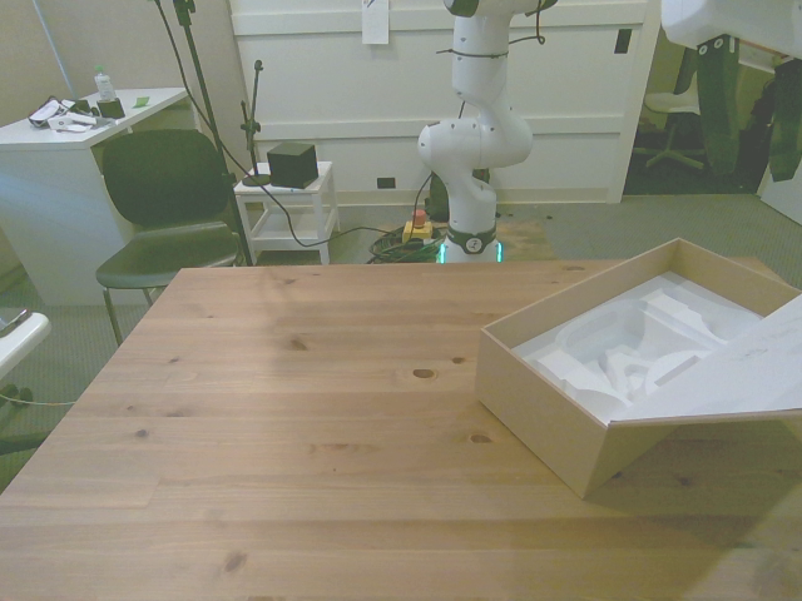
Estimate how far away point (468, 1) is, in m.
0.801
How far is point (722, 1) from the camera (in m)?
0.363
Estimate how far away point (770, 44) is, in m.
0.394
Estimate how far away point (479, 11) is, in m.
0.830
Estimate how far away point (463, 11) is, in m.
0.824
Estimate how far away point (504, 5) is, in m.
0.820
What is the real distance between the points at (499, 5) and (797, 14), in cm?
51.3
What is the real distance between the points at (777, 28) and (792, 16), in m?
0.025
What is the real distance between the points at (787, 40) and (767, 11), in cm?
3.3
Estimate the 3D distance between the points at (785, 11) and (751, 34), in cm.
5.0
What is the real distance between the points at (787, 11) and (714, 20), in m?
0.094
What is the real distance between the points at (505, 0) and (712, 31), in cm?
52.9
